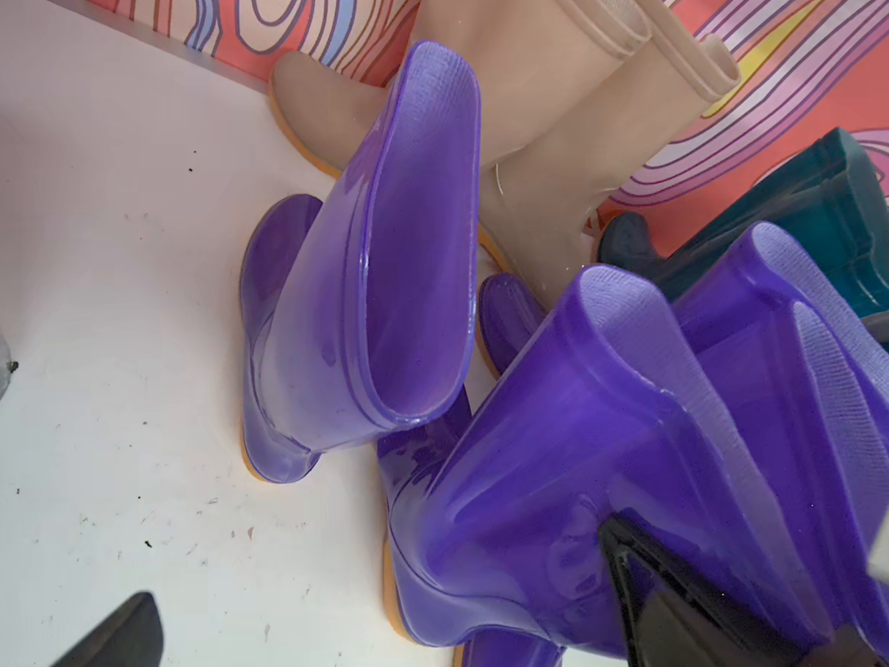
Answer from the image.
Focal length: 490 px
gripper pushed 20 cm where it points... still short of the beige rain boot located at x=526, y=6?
Yes
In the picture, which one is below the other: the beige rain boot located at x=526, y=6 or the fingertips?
The fingertips
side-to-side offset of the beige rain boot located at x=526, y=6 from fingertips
8.8 cm to the right
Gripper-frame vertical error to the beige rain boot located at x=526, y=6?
12.9 cm up
